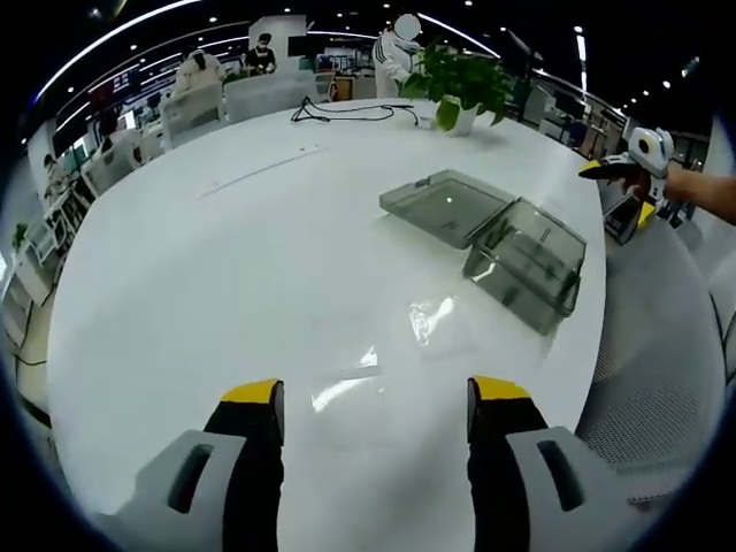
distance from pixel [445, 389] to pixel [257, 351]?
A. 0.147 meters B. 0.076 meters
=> A. 0.147 meters
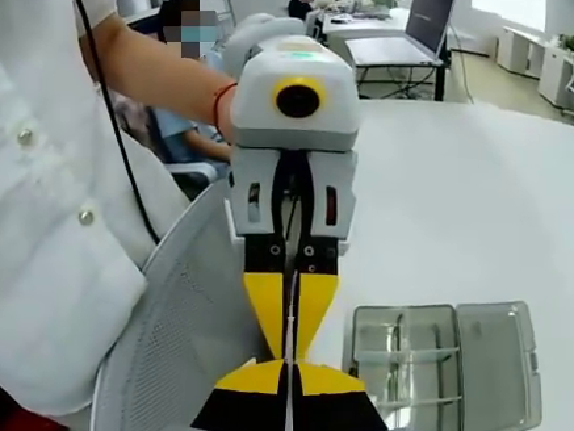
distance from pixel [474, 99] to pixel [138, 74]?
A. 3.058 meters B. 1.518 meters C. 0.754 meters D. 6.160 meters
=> A. 3.058 meters
